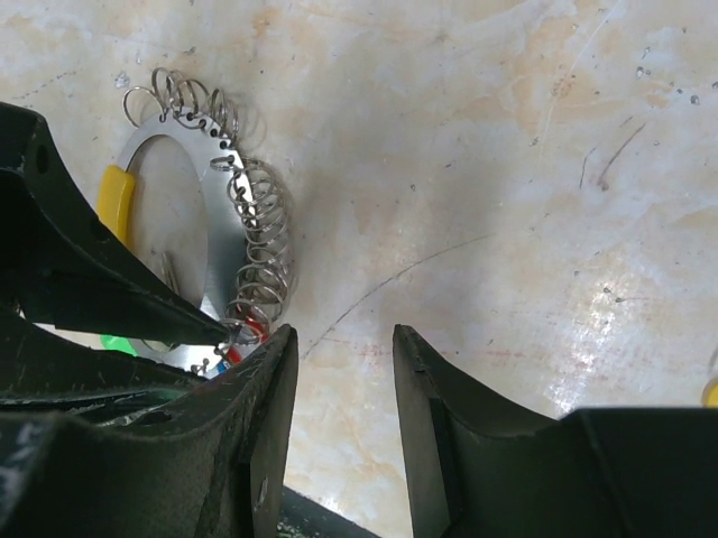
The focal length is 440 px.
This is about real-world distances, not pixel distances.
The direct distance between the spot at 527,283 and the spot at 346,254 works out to 0.077 metres.
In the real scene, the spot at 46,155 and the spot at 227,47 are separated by 0.122 metres, point to point.
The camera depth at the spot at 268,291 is 0.209 metres.
